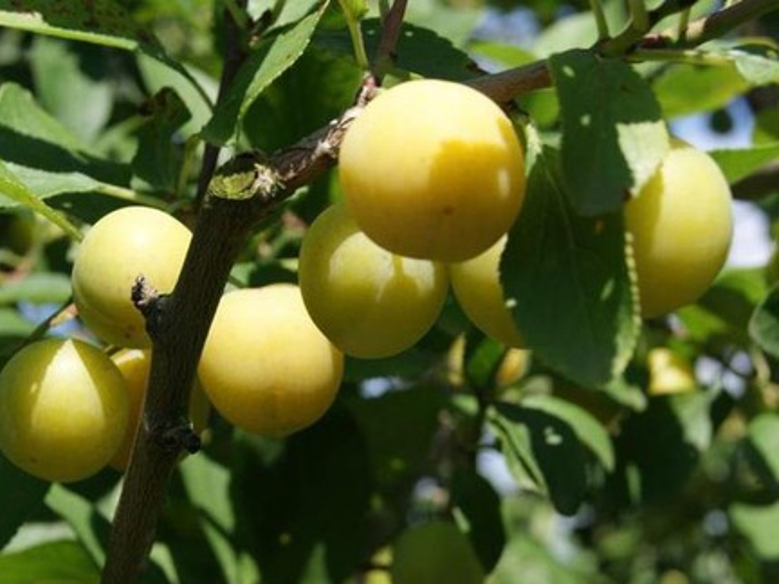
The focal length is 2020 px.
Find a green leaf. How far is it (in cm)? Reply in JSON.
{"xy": [570, 283], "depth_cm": 35.4}
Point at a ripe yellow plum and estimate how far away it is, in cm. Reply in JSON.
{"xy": [433, 170], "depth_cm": 33.4}
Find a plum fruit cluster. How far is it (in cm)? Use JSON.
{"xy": [343, 280], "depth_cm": 36.3}
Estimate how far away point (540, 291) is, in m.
0.354
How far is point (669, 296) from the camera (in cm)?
35.6
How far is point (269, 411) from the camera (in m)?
0.400
